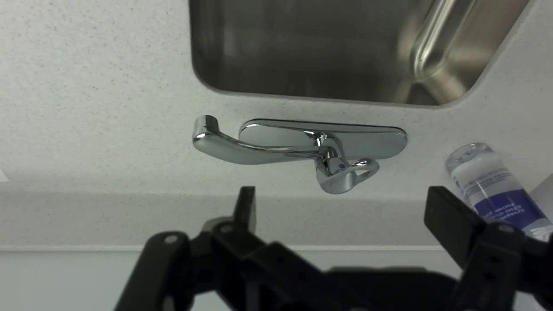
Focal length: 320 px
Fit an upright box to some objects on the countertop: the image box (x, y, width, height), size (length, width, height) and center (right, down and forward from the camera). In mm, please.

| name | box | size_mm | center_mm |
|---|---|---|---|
| chrome faucet | [192, 115, 215, 79] | [314, 128, 148] | [52, 0, 402] |

